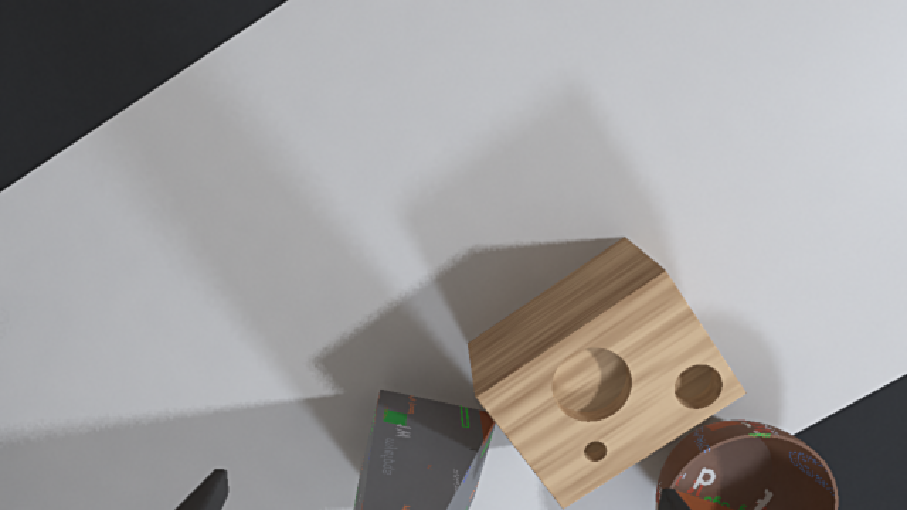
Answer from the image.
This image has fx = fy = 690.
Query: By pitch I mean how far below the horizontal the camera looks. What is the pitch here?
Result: 75 deg
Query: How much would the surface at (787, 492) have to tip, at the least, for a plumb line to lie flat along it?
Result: 31 deg
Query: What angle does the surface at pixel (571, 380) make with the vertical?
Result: 90 deg
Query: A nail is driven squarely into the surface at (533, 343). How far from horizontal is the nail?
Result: 0 deg
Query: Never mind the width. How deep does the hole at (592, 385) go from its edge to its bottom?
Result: 0.01 metres
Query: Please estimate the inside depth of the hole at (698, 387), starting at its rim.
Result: 0.01 metres
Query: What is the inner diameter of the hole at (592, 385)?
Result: 0.04 metres
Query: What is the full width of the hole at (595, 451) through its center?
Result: 0.01 metres
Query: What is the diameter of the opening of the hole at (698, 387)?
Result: 0.02 metres
